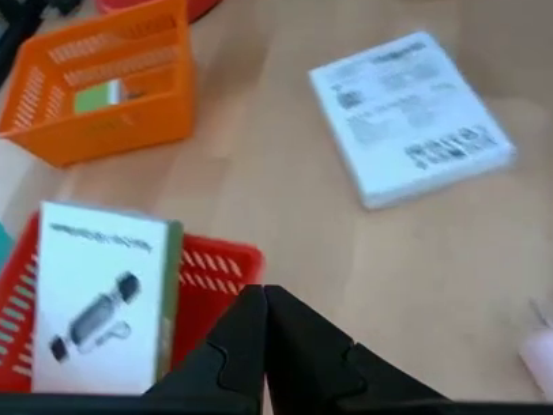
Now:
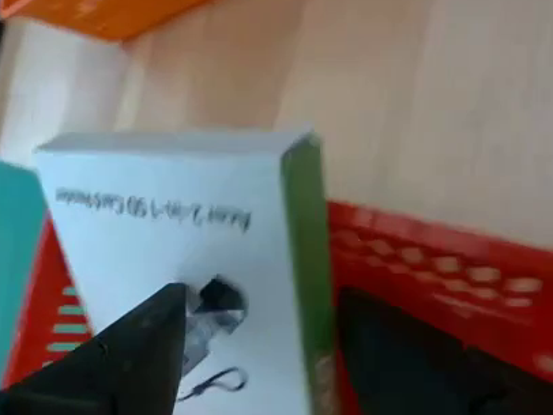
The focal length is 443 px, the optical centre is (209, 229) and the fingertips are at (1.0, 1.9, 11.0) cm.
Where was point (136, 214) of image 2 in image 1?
[99, 240]
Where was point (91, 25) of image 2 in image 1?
[47, 153]
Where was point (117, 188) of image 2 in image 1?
[90, 227]
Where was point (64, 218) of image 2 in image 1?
[50, 239]
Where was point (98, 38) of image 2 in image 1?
[45, 162]
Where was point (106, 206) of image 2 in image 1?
[82, 235]
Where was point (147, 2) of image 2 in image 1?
[85, 145]
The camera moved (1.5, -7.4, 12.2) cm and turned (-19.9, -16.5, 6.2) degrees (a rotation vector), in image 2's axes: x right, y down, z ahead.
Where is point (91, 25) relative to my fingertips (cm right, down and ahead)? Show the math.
In image 1: (47, 153)
Lens distortion: small
Without the rotation = (47, 153) rotated by (19.9, 16.5, -6.2) degrees = (155, 1)
Shift in x = 155 - 91 = 64 px
Pixels from centre = 155 - 209 = -54 px
Depth = (focal length · move right - pixels from centre · move ahead) / shift = (443 · 1.5 - (-54) · 12.2) / 64 = (664.5 - (-658.8)) / 64 = 1323.3 / 64 = 20.7 cm
Right of the camera = (x - centre x) · depth / focal length = (91 - 209) · 20.7 / 443 = -5.5 cm
Down from the camera = (y - centre y) · depth / focal length = (25 - 229) · 20.7 / 443 = -9.5 cm
Offset = (right, down, depth) - fingertips = (-5.5, -9.5, 20.7) - (1.0, 1.9, 11.0) = (-6.5, -11.4, 9.7) cm
If I closed now, would that point be between the fingertips? no
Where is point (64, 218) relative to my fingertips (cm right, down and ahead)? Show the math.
In image 1: (50, 239)
Lens distortion: small
Without the rotation = (50, 239) rotated by (19.9, 16.5, -6.2) degrees = (174, 94)
Shift in y = 94 - 218 = -124 px
Pixels from centre = 94 - 229 = -135 px
Depth = (focal length · move down - pixels from centre · move ahead) / shift = (443 · (-7.4) - (-135) · 12.2) / (-124) = (-3278.2 - (-1647)) / (-124) = -1631.2 / (-124) = 13.2 cm
Right of the camera = (x - centre x) · depth / focal length = (64 - 209) · 13.2 / 443 = -4.3 cm
Down from the camera = (y - centre y) · depth / focal length = (218 - 229) · 13.2 / 443 = -0.3 cm
Offset = (right, down, depth) - fingertips = (-4.3, -0.3, 13.2) - (1.0, 1.9, 11.0) = (-5.3, -2.2, 2.2) cm
If I closed now, would that point be between the fingertips? no
